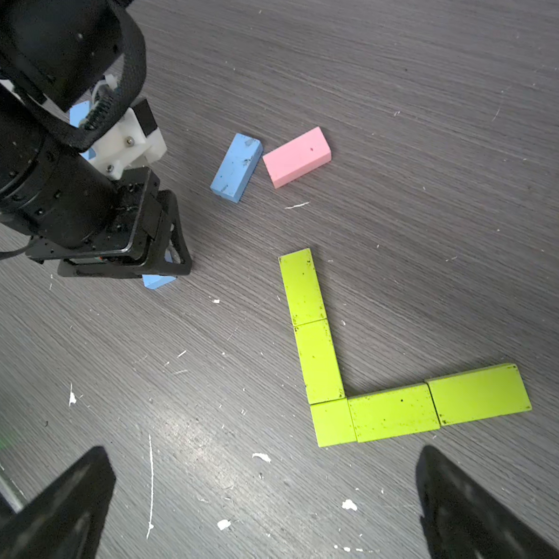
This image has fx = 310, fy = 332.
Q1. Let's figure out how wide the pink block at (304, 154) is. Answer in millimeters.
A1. about 32 mm

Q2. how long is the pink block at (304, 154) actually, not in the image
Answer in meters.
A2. about 0.060 m

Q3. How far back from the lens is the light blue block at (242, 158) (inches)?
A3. about 12.3 in

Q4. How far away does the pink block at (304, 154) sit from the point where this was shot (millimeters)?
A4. about 296 mm

